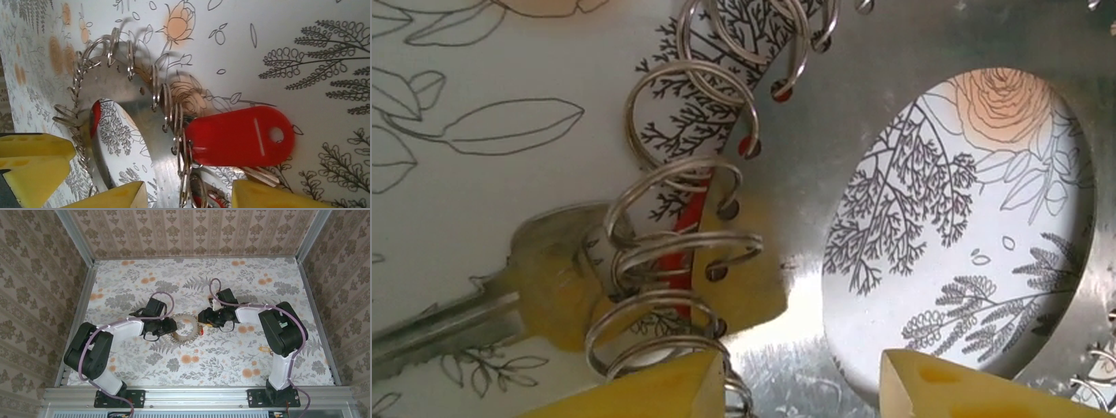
Input: Shift needed to aim at the yellow-headed silver key located at (556, 282), excluding any forward motion?
A. left by 4.3 centimetres, up by 1.6 centimetres B. right by 4.3 centimetres, up by 1.6 centimetres
Output: A
